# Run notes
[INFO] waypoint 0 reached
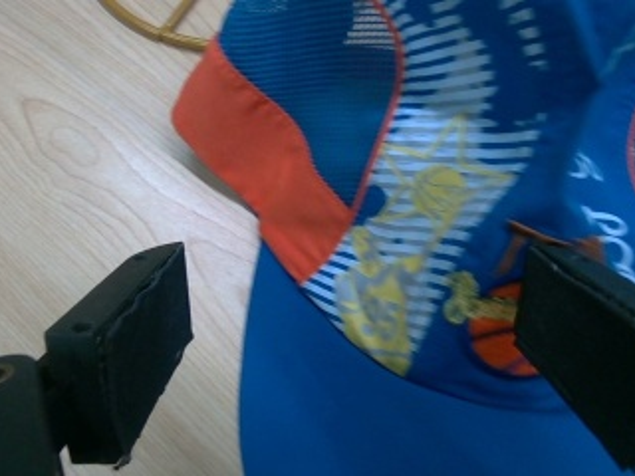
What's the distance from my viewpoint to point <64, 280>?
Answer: roughly 0.16 meters
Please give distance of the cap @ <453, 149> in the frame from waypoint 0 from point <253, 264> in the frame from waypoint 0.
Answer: roughly 0.09 meters
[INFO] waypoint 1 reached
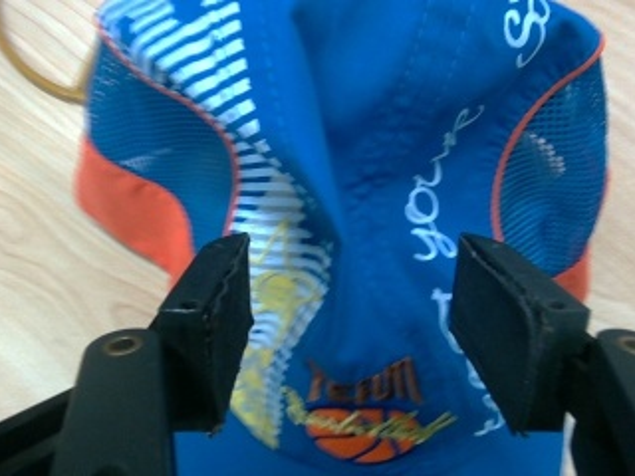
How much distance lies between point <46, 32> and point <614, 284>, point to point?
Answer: roughly 0.29 meters
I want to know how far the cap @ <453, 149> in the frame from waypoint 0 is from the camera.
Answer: roughly 0.11 meters
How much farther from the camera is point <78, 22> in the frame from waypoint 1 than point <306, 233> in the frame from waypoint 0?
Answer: 0.06 meters
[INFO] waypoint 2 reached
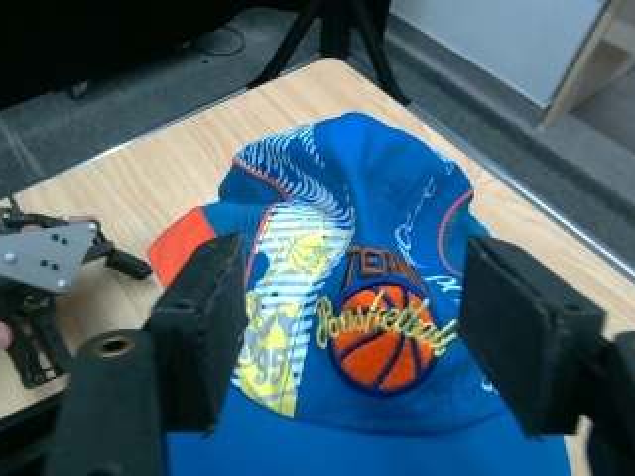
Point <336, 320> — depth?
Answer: roughly 0.13 meters
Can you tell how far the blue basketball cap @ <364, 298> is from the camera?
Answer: roughly 0.12 meters
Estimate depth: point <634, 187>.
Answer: roughly 1.30 meters
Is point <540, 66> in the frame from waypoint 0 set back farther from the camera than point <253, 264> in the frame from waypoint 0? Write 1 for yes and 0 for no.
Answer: 0
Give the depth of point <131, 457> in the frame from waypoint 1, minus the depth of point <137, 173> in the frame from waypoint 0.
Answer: -0.13 meters
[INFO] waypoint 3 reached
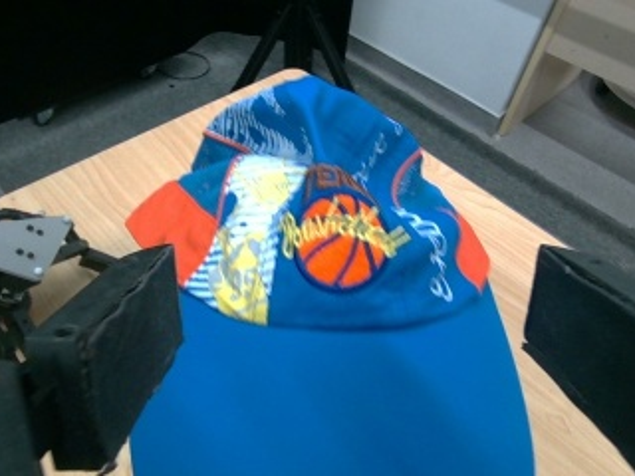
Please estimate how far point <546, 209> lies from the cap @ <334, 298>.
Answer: roughly 1.39 meters
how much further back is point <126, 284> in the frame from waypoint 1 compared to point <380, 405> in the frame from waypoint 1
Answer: roughly 0.07 meters
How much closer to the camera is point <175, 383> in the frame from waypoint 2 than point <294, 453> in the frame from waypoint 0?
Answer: 0.07 meters
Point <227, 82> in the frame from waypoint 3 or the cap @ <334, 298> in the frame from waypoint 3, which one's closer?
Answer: the cap @ <334, 298> in the frame from waypoint 3
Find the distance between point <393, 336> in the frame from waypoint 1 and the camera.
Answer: roughly 0.12 meters
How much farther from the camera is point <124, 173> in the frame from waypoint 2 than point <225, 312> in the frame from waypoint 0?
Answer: 0.34 meters
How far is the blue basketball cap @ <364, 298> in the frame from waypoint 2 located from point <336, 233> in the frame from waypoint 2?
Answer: roughly 0.03 meters
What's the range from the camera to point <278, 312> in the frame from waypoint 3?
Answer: roughly 0.15 meters
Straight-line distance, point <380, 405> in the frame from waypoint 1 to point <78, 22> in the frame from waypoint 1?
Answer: roughly 0.23 meters
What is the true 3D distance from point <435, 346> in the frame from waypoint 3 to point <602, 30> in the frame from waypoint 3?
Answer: roughly 1.37 meters
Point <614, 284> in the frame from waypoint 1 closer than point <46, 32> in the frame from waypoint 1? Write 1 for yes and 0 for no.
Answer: 1
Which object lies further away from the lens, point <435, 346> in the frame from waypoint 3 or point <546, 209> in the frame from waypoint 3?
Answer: point <546, 209> in the frame from waypoint 3
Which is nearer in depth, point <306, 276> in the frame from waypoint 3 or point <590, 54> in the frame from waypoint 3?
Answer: point <306, 276> in the frame from waypoint 3
